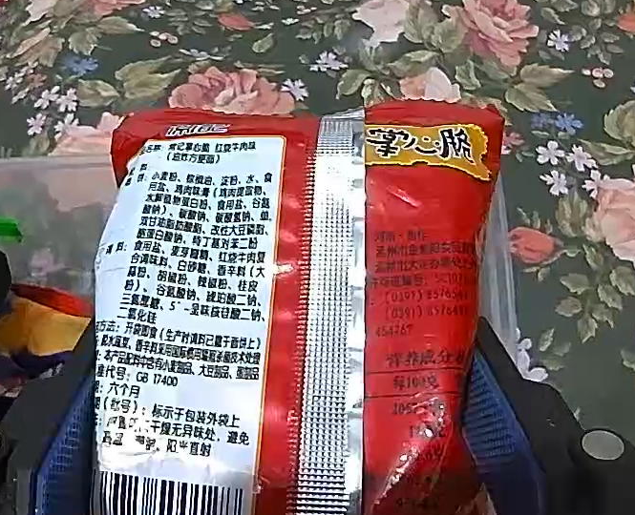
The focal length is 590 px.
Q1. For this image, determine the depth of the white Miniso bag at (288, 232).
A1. not found

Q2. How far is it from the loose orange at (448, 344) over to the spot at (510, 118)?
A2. can't see any loose orange

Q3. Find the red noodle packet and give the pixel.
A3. (302, 335)

